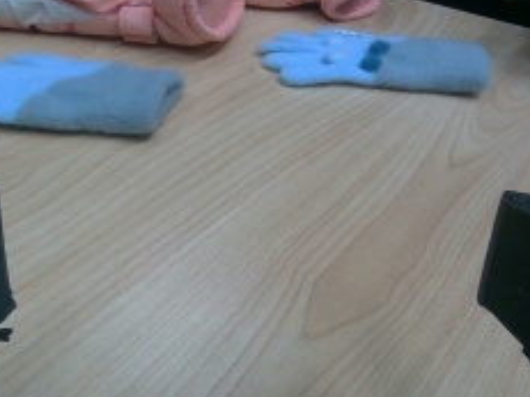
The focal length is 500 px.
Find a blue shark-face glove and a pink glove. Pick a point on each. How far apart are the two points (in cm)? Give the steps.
Blue shark-face glove: at (434, 65), depth ~ 28.8 cm
Pink glove: at (170, 1), depth ~ 28.6 cm
Gap across the image ~ 15.8 cm
Depth gap = 28.8 - 28.6 = 0.2 cm
Distance = sqrt(gap across the image**2 + depth gap**2) = sqrt(15.8**2 + 0.2**2) = 15.8 cm
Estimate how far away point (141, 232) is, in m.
0.185
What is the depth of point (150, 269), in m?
0.170
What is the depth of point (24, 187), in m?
0.203
